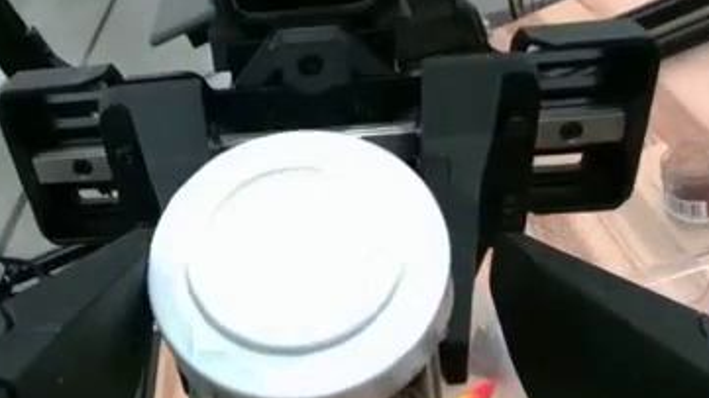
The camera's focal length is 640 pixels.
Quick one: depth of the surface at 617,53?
0.175 meters
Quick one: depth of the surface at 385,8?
0.187 meters
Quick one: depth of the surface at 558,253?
0.100 meters
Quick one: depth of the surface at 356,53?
0.185 meters
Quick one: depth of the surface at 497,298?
0.110 meters
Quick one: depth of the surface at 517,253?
0.104 meters
